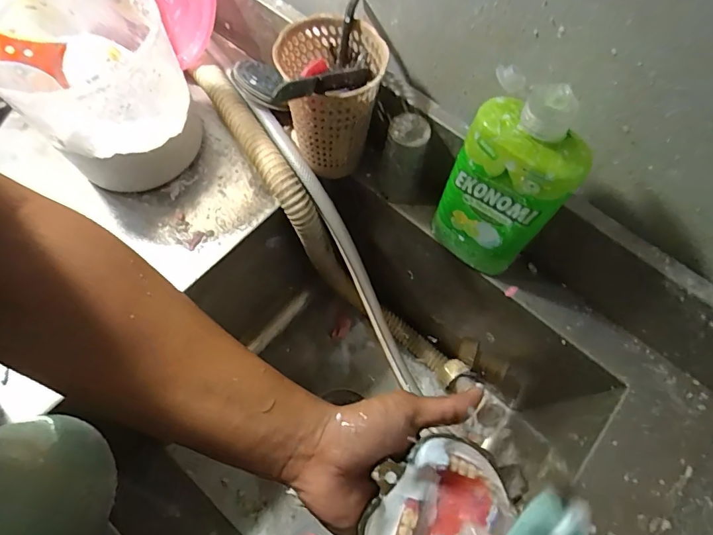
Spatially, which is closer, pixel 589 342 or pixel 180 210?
pixel 589 342

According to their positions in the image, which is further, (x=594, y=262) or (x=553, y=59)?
(x=594, y=262)

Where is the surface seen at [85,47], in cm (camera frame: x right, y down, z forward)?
(-25.2, -20.5, 41.1)

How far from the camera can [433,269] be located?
0.540 meters

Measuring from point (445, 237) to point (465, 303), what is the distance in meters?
0.137

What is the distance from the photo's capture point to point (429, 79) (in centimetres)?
45.5

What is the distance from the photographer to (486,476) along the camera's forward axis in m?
0.298

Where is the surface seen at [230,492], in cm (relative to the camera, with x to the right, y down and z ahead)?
(-18.3, 32.6, 64.0)

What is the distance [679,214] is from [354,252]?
31.9 cm

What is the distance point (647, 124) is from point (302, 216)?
0.328 meters

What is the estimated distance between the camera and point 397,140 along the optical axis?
43.2 cm

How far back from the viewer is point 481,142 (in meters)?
0.346

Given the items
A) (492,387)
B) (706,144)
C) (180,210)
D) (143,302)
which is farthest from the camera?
(492,387)

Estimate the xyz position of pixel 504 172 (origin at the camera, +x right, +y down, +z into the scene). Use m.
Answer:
(0.116, -0.075, 0.347)

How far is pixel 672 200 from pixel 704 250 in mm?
56

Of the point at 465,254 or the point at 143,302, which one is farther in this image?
the point at 465,254

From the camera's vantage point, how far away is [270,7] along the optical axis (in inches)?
19.18

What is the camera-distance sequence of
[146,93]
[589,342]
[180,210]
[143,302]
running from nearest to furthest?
[143,302] → [146,93] → [589,342] → [180,210]

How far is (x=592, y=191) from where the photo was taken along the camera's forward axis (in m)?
0.406

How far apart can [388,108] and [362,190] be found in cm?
10.3

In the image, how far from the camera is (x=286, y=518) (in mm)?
629

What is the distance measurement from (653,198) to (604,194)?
0.039 m

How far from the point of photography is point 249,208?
0.499 meters
